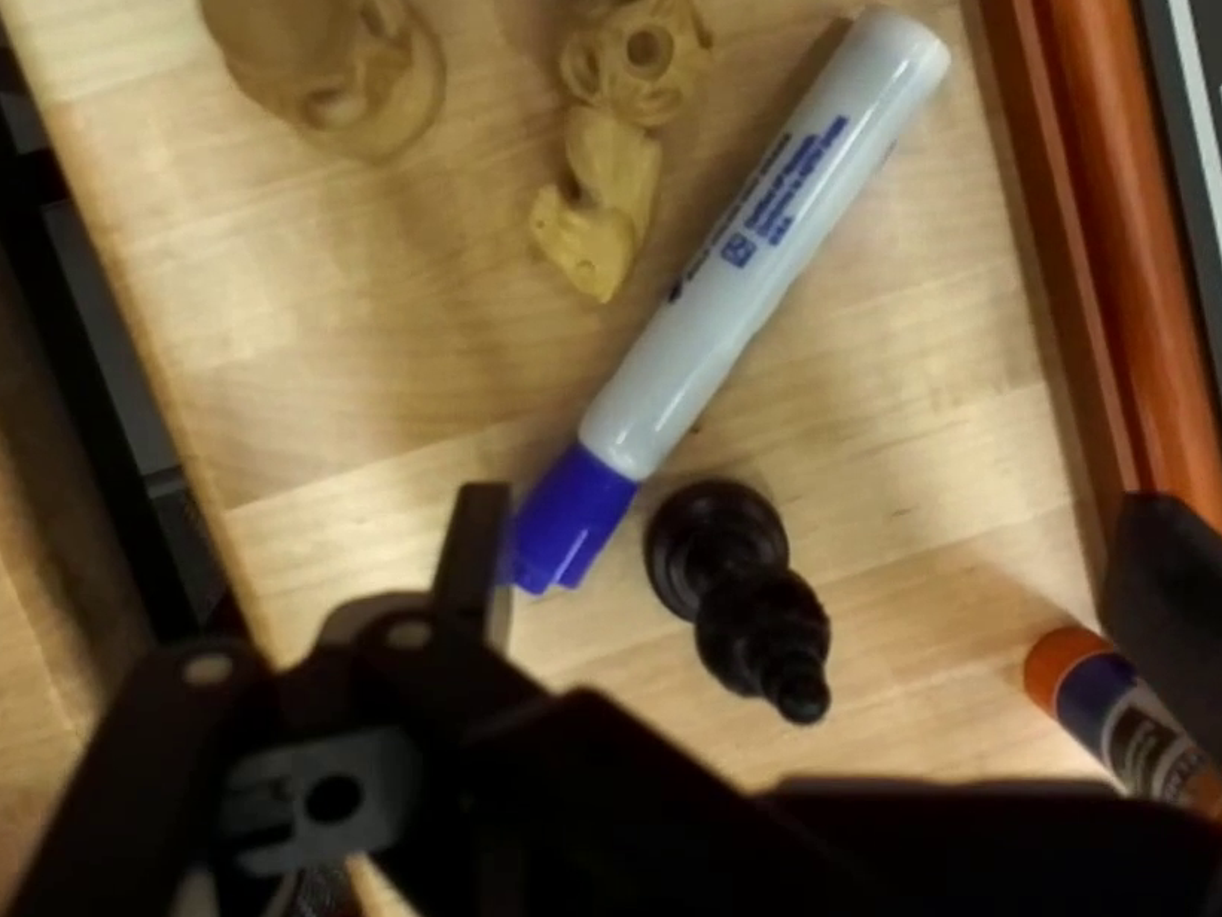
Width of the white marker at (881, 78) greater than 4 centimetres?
no
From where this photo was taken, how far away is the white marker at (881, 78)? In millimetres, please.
183 millimetres
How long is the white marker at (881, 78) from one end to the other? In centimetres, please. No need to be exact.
12 centimetres
